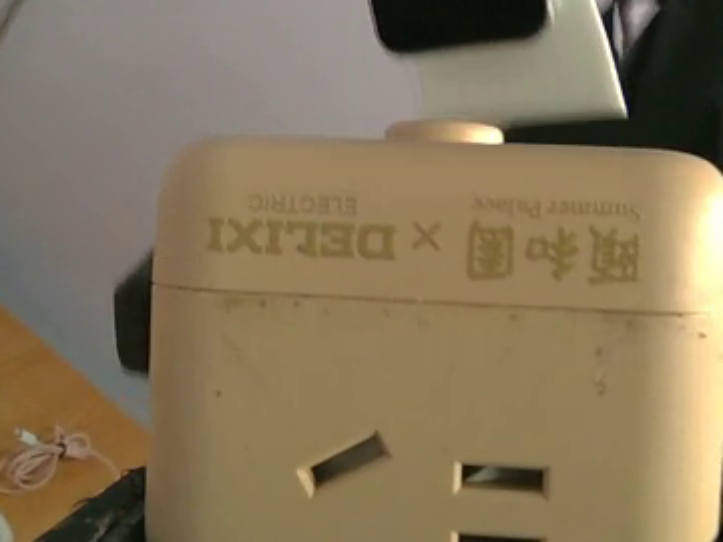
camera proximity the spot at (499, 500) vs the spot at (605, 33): The spot at (499, 500).
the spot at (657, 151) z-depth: 0.072 meters.
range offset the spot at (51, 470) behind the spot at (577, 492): 0.600 meters.
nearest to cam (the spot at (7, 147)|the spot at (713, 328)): The spot at (713, 328).
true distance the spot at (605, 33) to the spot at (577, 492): 0.125 meters.
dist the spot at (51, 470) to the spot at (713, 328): 0.683 meters.
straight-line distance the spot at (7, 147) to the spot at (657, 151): 0.885 meters.
